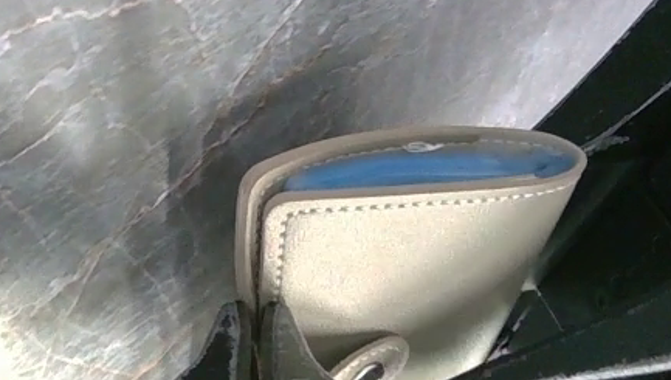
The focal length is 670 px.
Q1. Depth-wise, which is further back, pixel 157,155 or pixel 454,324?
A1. pixel 454,324

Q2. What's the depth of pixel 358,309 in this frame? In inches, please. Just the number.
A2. 6.0

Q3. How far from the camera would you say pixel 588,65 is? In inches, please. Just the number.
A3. 13.9

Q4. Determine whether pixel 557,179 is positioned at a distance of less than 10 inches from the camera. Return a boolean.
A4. True

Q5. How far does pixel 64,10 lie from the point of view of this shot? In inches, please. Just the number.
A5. 3.8

